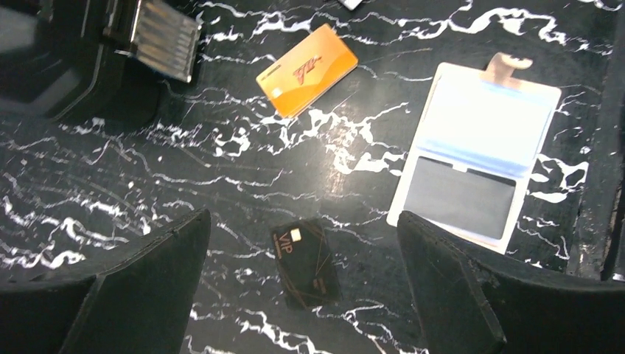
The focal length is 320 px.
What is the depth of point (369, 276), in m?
0.306
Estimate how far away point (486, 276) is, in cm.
7.7
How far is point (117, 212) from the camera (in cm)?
37.2
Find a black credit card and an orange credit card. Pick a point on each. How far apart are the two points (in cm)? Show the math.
Black credit card: pixel (306, 262), depth ~ 32.0 cm
Orange credit card: pixel (307, 68), depth ~ 32.2 cm
Offset across the image ~ 19.5 cm
Depth offset = 32.2 - 32.0 = 0.2 cm
Straight-line distance = sqrt(offset across the image**2 + depth offset**2) = sqrt(19.5**2 + 0.2**2) = 19.5 cm
